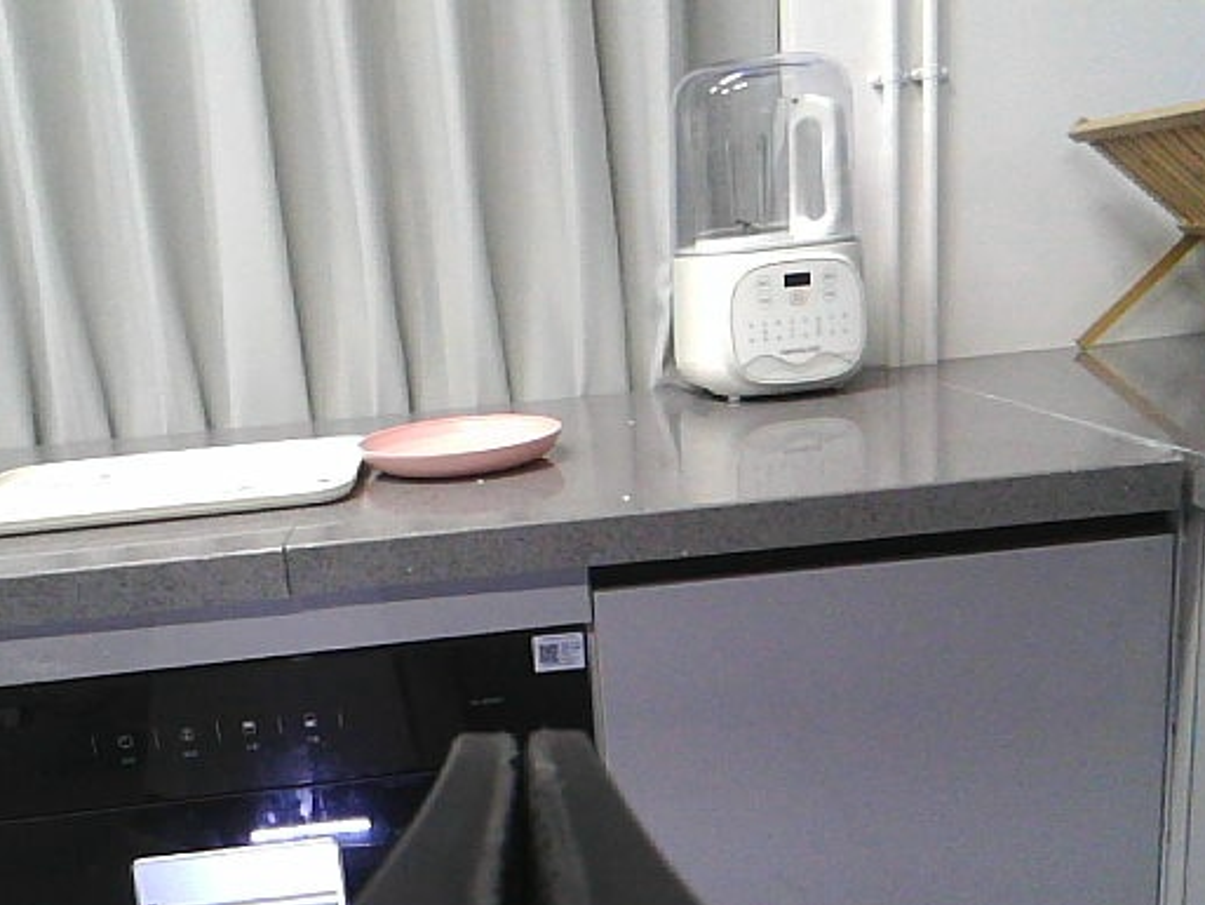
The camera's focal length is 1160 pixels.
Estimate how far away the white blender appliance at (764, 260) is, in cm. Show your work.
Physical size ≈ 35.8 cm
Edges: (750, 61), (774, 394)
Size in pixels = √((774 − 750)² + (394 − 61)²) = 334 px
Distance = focal length × physical size ÷ size in pixels = 1160 × 35.8 ÷ 334 = 124.3 cm
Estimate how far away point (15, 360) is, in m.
1.457
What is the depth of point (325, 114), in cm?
139.8
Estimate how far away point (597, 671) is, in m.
0.916
